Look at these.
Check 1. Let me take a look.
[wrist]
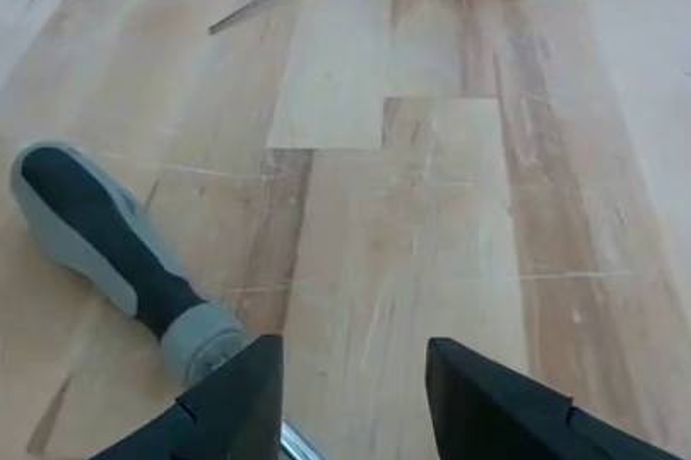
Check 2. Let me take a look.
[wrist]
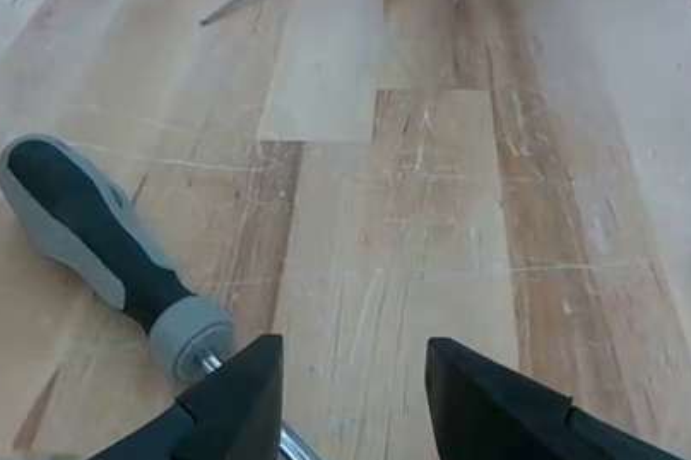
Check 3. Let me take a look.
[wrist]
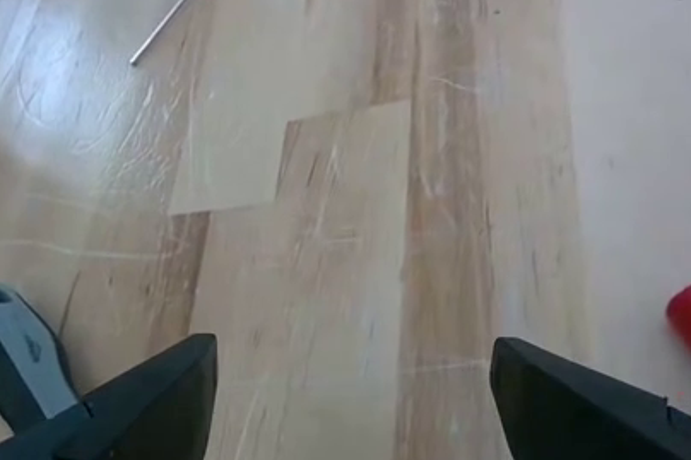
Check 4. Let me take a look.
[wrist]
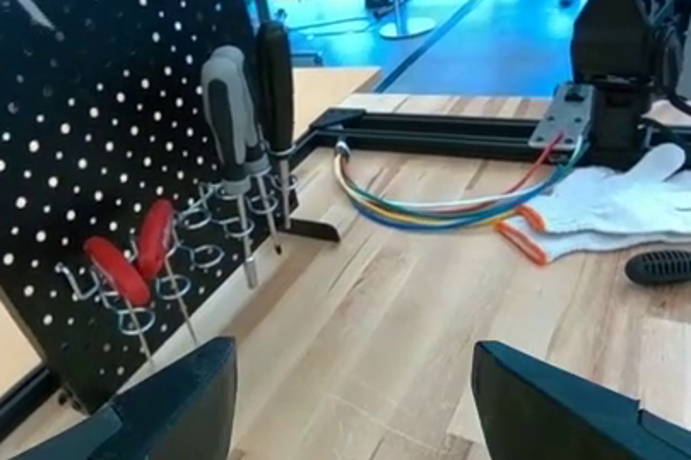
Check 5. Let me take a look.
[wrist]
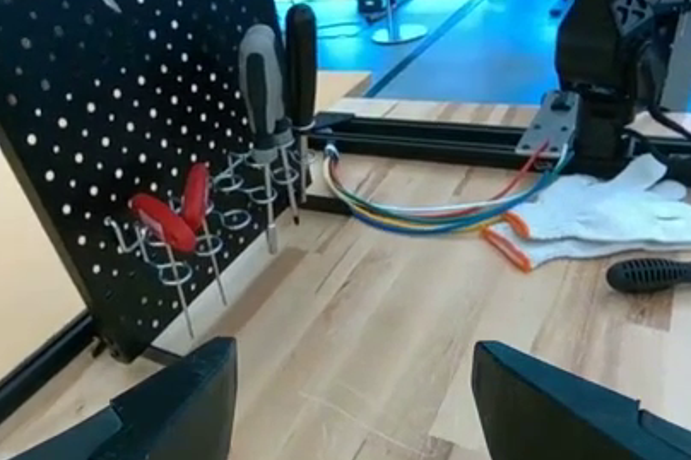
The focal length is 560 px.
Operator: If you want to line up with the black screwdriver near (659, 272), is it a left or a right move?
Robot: I'd say right.
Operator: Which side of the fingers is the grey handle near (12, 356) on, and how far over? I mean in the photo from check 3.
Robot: It's 101 mm left.
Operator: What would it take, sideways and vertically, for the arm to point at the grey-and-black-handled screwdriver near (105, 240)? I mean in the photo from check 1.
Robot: The move is 69 mm left and 9 mm up.
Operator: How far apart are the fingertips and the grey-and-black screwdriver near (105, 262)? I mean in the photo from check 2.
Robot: Looks like 83 mm.
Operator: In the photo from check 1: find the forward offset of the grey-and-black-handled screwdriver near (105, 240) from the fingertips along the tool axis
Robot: About 57 mm, forward only.
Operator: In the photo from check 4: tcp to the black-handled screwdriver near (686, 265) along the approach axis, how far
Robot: About 309 mm along the axis.
